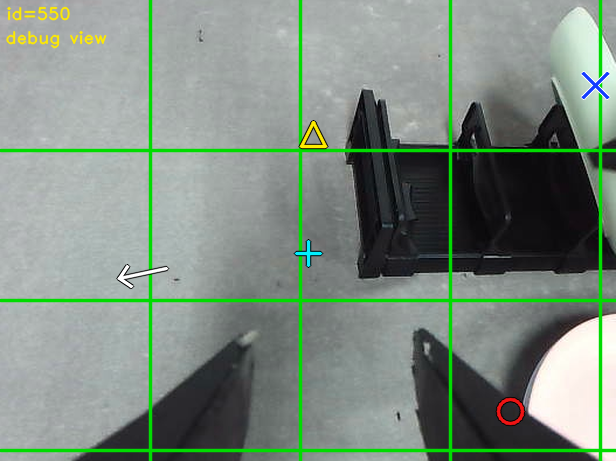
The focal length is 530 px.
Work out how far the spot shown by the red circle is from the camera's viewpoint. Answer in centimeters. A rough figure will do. The spot shown by the red circle is at a depth of 8 cm.
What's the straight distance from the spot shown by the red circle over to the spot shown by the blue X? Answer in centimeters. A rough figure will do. The spot shown by the red circle and the spot shown by the blue X sit about 27 cm from each other.
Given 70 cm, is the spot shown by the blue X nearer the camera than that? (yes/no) yes
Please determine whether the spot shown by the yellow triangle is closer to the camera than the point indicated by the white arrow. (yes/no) no
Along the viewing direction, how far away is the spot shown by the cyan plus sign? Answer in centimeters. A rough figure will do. The spot shown by the cyan plus sign sits 41 cm from the camera.
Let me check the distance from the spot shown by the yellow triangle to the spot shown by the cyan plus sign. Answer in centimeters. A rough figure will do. The spot shown by the cyan plus sign lies at a distance from the spot shown by the yellow triangle of about 12 cm.
